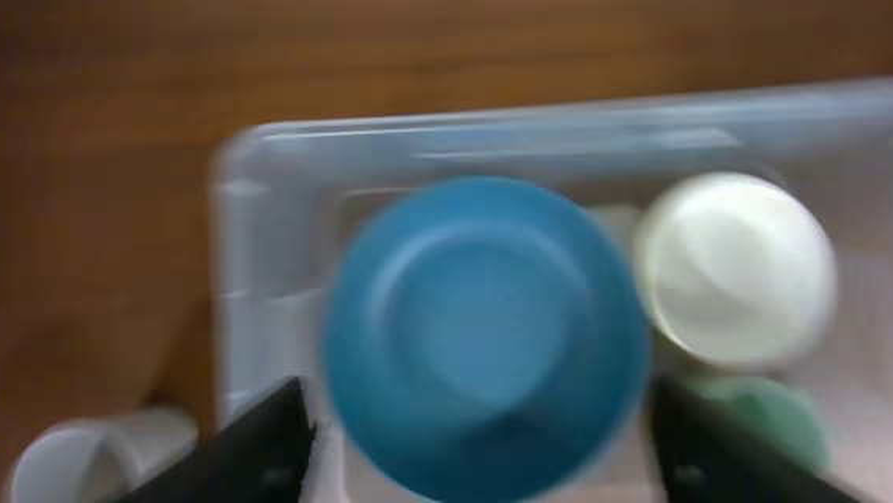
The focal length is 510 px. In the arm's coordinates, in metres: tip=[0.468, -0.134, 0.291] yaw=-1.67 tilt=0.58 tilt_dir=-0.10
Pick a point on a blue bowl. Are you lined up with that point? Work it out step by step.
Blue bowl: pixel (487, 344)
Going straight down, the gripper lands at: (483, 314)
Gap right in the image ≈ 0.003 m
Gap up in the image ≈ -0.022 m
Image right, in the arm's axes = (cos(yaw), sin(yaw)) = (cos(-1.67), sin(-1.67)) = (-0.099, -0.995)
Image up, in the arm's axes = (-sin(yaw), cos(yaw)) = (0.995, -0.099)
Move = gap right × image right + gap up × image up = 0.003 × (-0.099, -0.995) + (-0.022) × (0.995, -0.099) = (-0.022, -0.001) m
Goal = tip + move = (0.468, -0.134) + (-0.022, -0.001) = (0.446, -0.135) m
Length of the move = √((-0.022)² + (-0.001)²) = 0.022 m
Lined up (within 0.02 m)? 0.022 ≥ 0.02, so no
